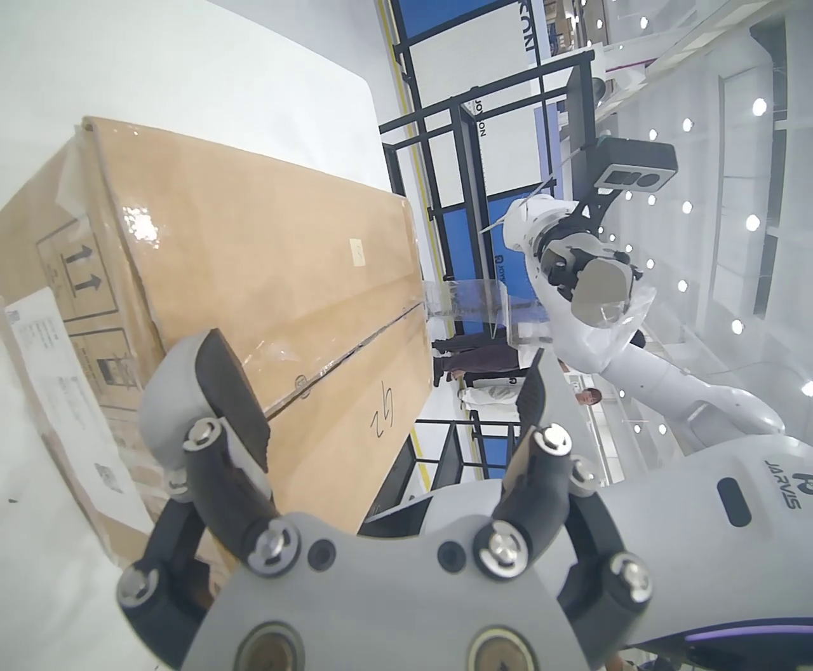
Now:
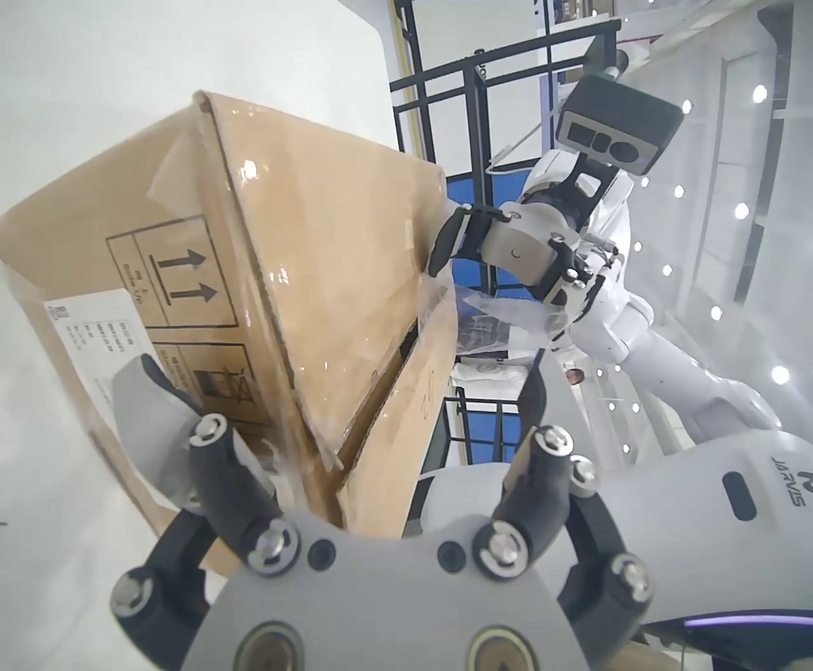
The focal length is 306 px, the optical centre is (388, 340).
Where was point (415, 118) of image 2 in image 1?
[416, 152]
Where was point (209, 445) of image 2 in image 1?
on the gripper
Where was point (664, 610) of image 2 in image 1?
[664, 623]
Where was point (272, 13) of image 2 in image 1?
[262, 74]
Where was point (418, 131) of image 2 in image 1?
[420, 164]
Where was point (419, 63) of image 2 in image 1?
[419, 102]
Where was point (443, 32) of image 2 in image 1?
[441, 74]
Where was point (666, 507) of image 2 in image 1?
[662, 516]
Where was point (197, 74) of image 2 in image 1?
[195, 129]
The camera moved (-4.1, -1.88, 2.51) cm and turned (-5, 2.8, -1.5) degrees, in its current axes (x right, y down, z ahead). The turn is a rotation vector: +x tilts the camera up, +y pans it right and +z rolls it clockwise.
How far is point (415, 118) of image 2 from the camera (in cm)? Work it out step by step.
Same point in image 1: (416, 152)
Lens distortion: small
Corrected for the turn = (416, 152) rotated by (5, -2.8, 1.5) degrees = (408, 115)
Parallax in x = 408 - 415 = -7 px, too small to triangulate
Depth by eye ~ 265.6 cm
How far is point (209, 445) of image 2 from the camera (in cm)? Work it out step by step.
Same point in image 1: it moves with the camera, so can't triangulate
Depth by eye ~ 7.2 cm
